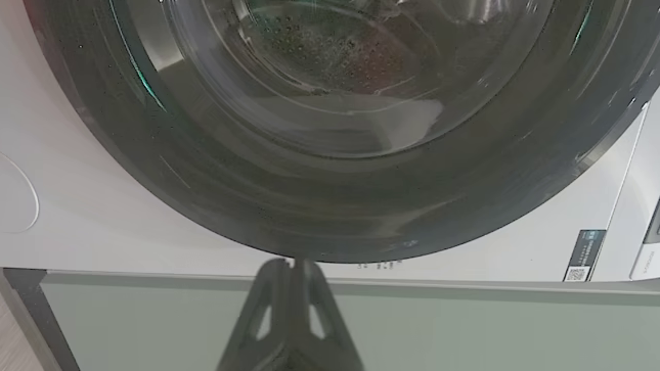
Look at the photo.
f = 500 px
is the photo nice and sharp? not really, it's a bit soft and hazy, and the gripper up close is blurry.
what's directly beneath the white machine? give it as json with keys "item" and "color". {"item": "flat panel", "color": "pale grey-green"}
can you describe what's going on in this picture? a white front-loading washing machine or dryer fills most of the view, with its big round dark-rimmed door shut and droplets on the glass. below it is a pale grey-green panel, and a dark gripper pokes up from the bottom edge. a small dark label with a qr code is stuck on the right side.
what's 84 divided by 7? 84 divided by 7 is 12.
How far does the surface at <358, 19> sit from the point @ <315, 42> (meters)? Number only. 0.043
